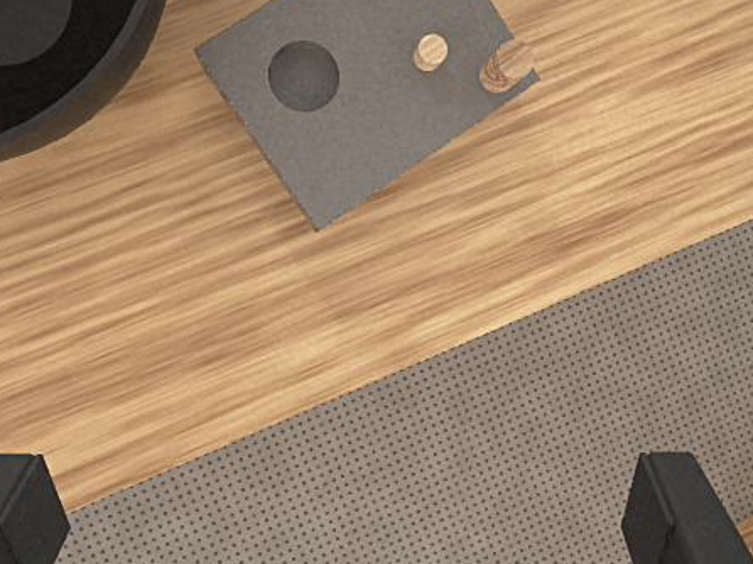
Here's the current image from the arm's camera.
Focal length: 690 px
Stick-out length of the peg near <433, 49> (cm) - 1.6 cm
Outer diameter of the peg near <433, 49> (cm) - 1.7 cm
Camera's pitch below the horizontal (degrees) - 82 deg
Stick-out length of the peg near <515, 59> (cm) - 3.5 cm
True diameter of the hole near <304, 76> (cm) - 4.2 cm
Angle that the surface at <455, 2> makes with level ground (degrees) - 0 deg
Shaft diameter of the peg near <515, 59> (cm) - 2.2 cm
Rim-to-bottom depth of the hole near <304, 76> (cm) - 1.6 cm
